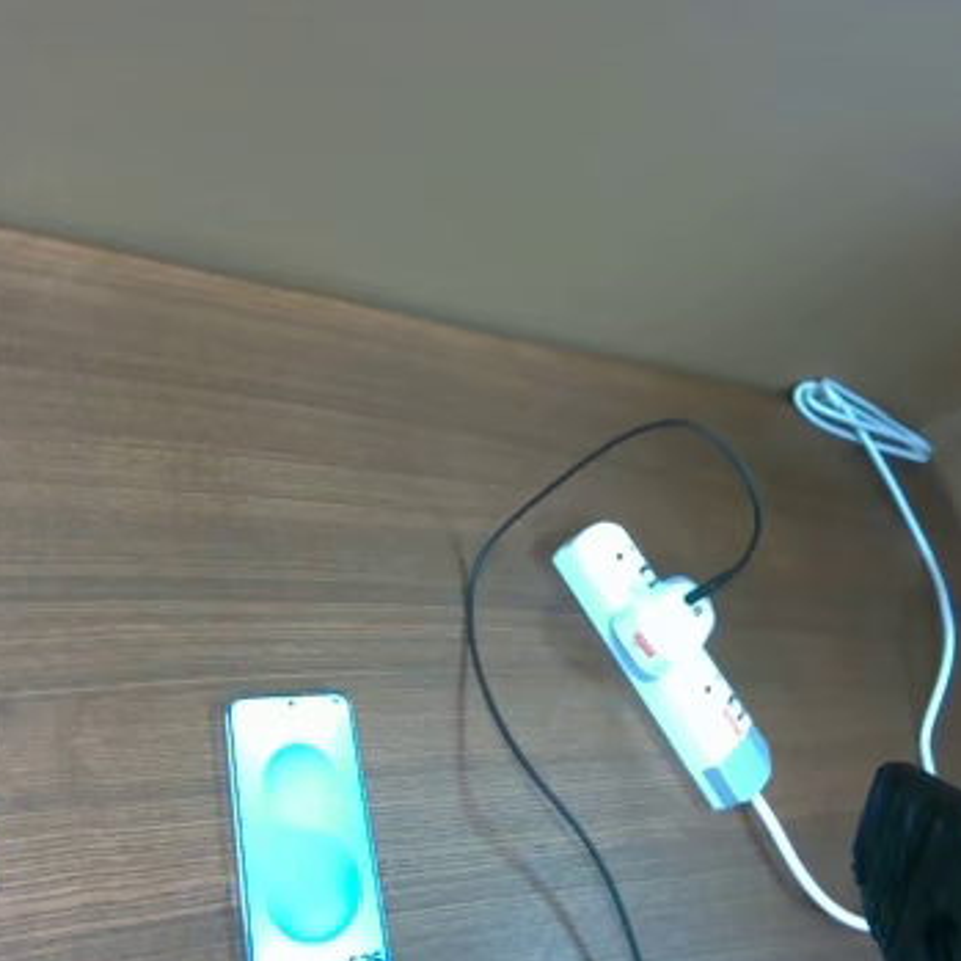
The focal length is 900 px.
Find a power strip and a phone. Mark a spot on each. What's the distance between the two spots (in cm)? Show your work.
Power strip: at (703, 717), depth: about 59.5 cm
Phone: at (304, 835), depth: about 44.3 cm
Gap across the image: about 24.7 cm
Depth gap = 59.5 - 44.3 = 15.2 cm
Straight-line distance = sqrt(gap across the image^2 + depth gap^2) = sqrt(24.7^2 + 15.2^2) = 29.0 cm
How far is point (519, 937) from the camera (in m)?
0.483
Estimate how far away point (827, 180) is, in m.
0.621
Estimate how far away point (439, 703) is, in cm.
52.6
